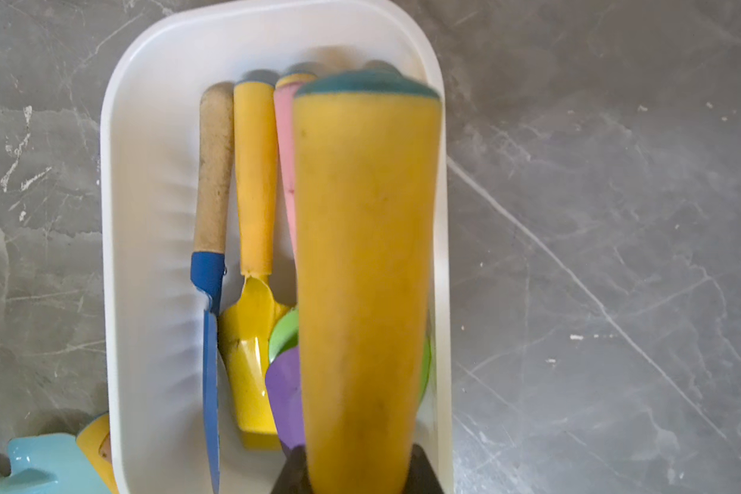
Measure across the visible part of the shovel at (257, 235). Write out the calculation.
Actual size ≈ 19.9 cm
Opposite edges: (245, 446), (267, 83)
Size in the image = √((267 - 245)² + (446 - 83)²) = 364 px
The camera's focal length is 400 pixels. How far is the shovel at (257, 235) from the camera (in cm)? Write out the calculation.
Distance = focal length × actual size / size in the image = 400 × 19.9 / 364 = 21.9 cm
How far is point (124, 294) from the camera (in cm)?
19.9
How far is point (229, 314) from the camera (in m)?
0.225
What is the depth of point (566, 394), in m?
0.215
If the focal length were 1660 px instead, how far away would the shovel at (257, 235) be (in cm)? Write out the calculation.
Distance = focal length × actual size / size in the image = 1660 × 19.9 / 364 = 90.8 cm
